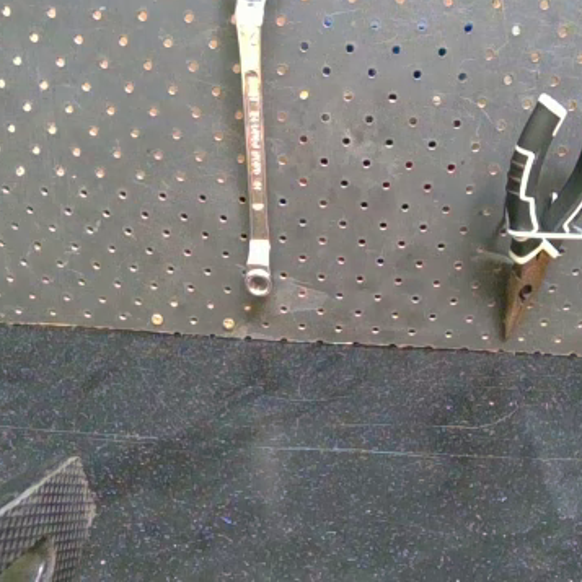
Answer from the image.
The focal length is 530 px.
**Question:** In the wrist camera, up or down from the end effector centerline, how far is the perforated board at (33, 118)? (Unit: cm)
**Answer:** 2.5 up

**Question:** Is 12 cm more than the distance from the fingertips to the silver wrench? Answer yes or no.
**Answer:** no

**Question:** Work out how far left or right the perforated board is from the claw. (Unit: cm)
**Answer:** 19.9 to the left

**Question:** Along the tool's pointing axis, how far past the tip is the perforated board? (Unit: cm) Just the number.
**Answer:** 25.1

